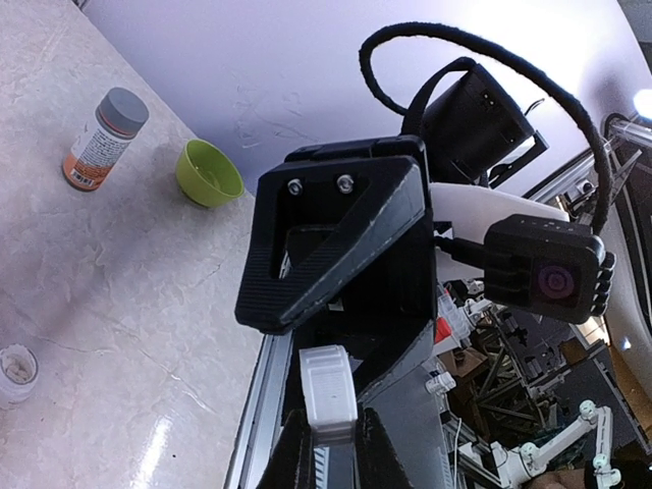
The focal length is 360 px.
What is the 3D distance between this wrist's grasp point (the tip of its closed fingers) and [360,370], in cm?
5.5

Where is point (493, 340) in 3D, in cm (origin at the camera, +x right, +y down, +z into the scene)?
(182.3, 105.1, 357.7)

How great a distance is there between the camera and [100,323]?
265mm

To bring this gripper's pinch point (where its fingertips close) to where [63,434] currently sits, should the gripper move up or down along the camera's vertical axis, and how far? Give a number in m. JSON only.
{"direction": "down", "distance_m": 0.083}

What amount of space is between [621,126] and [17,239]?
3.292ft

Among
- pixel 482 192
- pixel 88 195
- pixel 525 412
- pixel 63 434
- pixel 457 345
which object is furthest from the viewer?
pixel 525 412

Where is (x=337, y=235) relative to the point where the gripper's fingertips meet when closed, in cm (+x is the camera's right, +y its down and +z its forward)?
(0.2, -5.3, 1.3)

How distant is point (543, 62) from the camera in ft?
1.916

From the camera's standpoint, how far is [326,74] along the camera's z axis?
25.18 inches

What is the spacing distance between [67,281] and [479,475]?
85.3cm

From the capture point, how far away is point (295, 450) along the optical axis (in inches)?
2.78

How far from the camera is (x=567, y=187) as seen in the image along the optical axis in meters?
0.684

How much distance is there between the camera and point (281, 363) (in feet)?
1.442

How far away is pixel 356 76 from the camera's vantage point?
63.8cm

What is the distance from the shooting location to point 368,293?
0.561ft

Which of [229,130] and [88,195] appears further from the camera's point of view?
[229,130]

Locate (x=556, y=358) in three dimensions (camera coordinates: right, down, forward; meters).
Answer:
(2.253, 1.111, 2.926)

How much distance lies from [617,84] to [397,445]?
888 millimetres

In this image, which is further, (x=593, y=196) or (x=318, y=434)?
(x=593, y=196)

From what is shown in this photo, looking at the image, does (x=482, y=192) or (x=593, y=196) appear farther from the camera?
(x=593, y=196)

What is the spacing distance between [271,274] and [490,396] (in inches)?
143.81

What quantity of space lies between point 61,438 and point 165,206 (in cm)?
32.0

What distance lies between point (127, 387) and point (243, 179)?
1.824 feet

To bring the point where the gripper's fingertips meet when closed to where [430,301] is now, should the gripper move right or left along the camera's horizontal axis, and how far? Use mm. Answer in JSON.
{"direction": "right", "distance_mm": 45}

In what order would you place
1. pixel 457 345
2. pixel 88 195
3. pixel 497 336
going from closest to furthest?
pixel 88 195, pixel 457 345, pixel 497 336

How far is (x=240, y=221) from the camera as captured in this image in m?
0.576

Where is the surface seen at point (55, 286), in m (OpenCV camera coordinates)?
(-0.230, 0.035, 0.244)
